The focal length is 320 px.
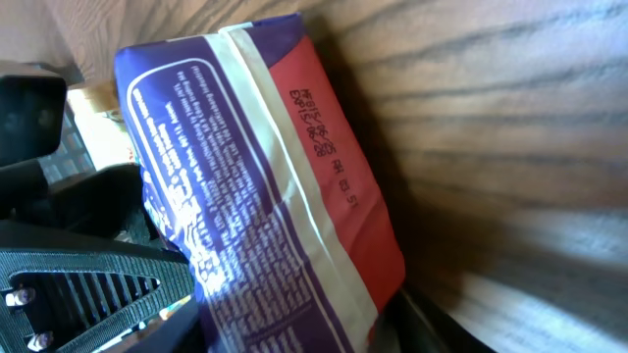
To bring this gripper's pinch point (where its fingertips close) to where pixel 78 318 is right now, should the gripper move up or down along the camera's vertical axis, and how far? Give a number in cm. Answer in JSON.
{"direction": "down", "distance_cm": 2.1}

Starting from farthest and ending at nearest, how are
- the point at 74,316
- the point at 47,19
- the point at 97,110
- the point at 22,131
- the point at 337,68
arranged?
the point at 47,19 > the point at 97,110 > the point at 22,131 > the point at 74,316 > the point at 337,68

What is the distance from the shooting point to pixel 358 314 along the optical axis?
0.073m

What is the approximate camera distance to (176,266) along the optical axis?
0.410ft

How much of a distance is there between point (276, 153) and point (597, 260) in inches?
2.76

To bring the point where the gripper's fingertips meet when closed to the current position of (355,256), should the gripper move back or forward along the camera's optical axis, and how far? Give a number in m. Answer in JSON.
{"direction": "back", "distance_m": 0.020}

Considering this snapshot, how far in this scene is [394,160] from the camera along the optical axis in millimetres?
94

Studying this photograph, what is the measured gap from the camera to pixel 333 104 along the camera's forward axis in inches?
3.27

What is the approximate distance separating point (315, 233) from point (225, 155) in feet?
0.087

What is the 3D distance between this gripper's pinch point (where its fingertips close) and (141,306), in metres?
0.076

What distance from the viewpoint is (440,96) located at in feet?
0.247

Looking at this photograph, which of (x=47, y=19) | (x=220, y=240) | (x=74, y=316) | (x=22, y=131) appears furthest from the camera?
(x=47, y=19)

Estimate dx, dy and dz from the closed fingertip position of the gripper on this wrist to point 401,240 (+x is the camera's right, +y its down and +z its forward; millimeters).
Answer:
(30, -13, 11)

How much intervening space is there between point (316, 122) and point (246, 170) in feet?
0.069

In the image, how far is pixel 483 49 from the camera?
6.4 cm

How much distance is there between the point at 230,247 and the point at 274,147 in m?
0.024

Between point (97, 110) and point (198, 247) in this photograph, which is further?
point (97, 110)

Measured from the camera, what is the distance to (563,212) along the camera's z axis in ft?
0.214

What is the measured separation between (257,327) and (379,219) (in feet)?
0.127

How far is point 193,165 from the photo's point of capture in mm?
69

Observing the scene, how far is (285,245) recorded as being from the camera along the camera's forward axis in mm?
69

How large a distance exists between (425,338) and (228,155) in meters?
0.056

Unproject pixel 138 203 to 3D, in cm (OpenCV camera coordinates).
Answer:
(-11.2, 1.8, 20.6)

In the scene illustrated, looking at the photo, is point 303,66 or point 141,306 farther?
point 141,306

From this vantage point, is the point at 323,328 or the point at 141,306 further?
the point at 141,306

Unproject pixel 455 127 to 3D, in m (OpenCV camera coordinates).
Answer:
(0.034, -0.011, 0.075)

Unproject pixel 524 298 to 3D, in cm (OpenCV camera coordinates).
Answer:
(5.4, 3.1, 8.0)
